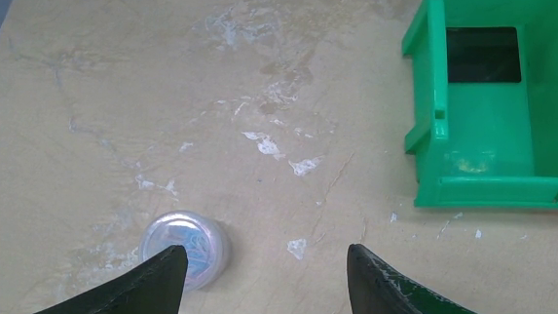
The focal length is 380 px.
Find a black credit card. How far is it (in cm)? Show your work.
Pixel: (483, 55)
Edge pixels: (483, 27), (483, 83)
Span in pixels = 83 − 27 = 56 px
True span ≈ 5.3 cm
Depth = focal length × true span ÷ span in pixels = 380 × 5.3 ÷ 56 = 36.0 cm
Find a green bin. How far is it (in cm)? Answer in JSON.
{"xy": [543, 166], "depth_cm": 30.9}
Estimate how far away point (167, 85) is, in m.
0.350
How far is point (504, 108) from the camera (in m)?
0.329
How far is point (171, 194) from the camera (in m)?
0.332
